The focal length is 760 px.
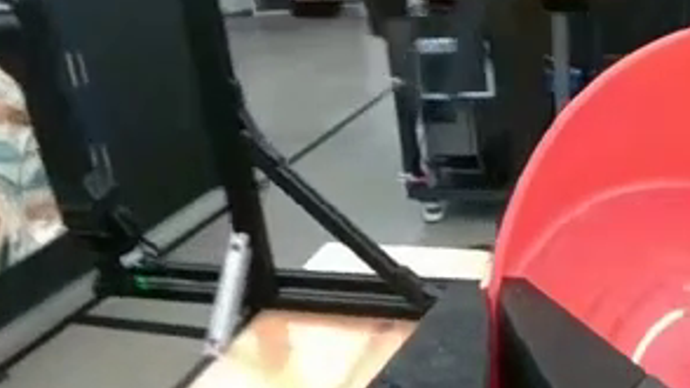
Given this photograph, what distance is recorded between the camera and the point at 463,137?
10.221ft

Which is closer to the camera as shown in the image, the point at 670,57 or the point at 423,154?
the point at 670,57

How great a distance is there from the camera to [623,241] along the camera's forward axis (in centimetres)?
15.4

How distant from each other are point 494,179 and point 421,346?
311.7 cm

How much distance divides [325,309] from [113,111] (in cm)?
190.2

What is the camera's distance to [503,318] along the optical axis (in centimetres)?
9.1

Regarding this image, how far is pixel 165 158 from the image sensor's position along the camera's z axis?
2.857m

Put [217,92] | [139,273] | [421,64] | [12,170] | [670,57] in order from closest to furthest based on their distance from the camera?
[670,57] < [217,92] < [139,273] < [12,170] < [421,64]

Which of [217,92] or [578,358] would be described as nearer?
[578,358]

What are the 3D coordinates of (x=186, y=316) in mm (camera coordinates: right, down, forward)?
(-204, 159, 1013)

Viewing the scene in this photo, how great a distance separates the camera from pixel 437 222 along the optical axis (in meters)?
3.062

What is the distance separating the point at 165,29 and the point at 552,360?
285.1 cm

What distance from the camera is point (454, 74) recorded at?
302.1 centimetres

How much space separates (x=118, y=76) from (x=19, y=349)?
0.941 m

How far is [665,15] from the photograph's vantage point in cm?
278.3

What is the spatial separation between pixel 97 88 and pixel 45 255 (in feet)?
1.888

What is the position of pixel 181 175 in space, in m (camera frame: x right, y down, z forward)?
(-0.609, -0.072, 2.923)

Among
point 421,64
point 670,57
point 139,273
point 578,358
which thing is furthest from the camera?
point 421,64

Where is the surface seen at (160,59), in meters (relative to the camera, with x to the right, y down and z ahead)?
(-0.657, -0.483, 2.783)

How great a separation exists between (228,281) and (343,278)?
0.555 ft

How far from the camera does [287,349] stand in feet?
3.014

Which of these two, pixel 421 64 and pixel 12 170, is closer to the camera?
pixel 12 170

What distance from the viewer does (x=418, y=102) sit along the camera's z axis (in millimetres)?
3103
